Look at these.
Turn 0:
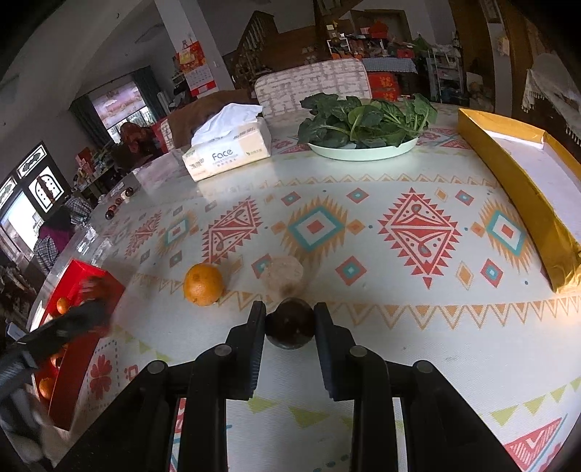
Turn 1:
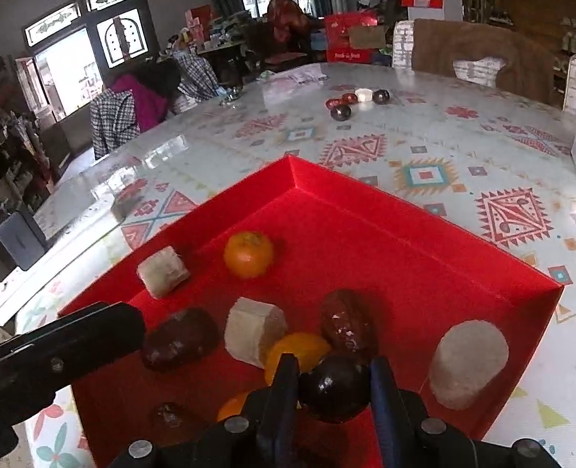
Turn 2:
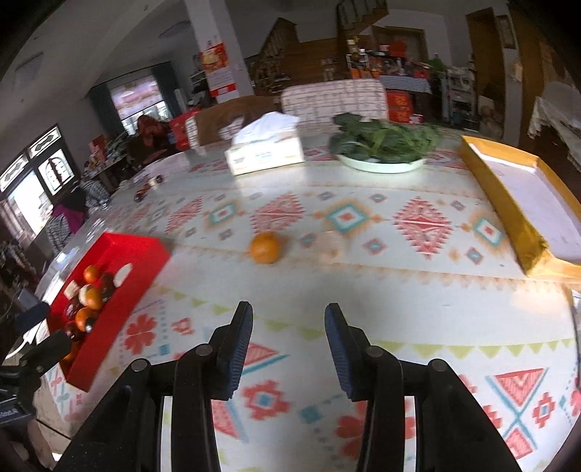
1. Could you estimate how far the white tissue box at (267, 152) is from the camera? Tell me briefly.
About 375 mm from the camera.
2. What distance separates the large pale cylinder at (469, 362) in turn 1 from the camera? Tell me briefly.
It's roughly 109 mm from the lens.
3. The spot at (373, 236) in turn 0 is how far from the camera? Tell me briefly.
I'd say 169 mm.
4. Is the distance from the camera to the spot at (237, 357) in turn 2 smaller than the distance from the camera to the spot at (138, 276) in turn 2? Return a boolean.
true
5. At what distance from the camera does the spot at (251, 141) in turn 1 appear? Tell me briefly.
I'd estimate 424 mm.
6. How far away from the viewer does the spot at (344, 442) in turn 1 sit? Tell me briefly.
The depth is 122 mm.
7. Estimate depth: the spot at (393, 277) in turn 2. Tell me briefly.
182 mm.
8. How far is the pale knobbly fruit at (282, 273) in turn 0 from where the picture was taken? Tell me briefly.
The depth is 147 mm.
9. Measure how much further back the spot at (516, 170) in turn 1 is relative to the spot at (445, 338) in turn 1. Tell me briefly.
About 144 mm further away.
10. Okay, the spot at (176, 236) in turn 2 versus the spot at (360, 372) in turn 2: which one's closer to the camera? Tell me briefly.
The spot at (360, 372) in turn 2, by the look of it.
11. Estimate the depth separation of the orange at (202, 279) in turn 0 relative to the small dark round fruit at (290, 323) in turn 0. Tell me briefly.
The gap is 49 mm.
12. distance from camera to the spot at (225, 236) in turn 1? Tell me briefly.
That's 259 mm.
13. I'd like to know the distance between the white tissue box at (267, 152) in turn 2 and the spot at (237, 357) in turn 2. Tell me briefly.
Best guess: 369 mm.
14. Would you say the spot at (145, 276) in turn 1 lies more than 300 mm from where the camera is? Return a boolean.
false
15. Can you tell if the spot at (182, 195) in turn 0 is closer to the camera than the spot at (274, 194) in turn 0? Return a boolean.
false
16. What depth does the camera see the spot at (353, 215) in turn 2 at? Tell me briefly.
Roughly 253 mm.
